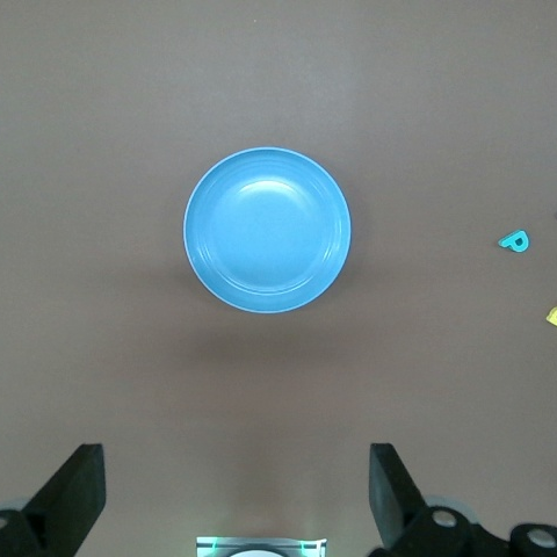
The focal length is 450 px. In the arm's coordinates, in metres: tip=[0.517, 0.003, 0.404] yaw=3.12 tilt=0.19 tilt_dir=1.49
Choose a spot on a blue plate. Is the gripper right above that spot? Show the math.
Blue plate: pixel (266, 230)
Spot straight below the gripper: (262, 243)
Offset right in the image ≈ 0.006 m
Offset up in the image ≈ 0.016 m
Image right, in the arm's axes = (cos(yaw), sin(yaw)) = (cos(3.12), sin(3.12)) = (-1.000, 0.022)
Image up, in the arm's axes = (-sin(yaw), cos(yaw)) = (-0.022, -1.000)
Move = offset right × image right + offset up × image up = 0.006 × (-1.000, 0.022) + 0.016 × (-0.022, -1.000) = (-0.006, -0.016) m
Target = tip + move = (0.517, 0.003) + (-0.006, -0.016) = (0.511, -0.013) m
Length of the move = √((-0.006)² + (-0.016)²) = 0.017 m
Lined up (within 0.02 m)? 0.017 < 0.02, so yes
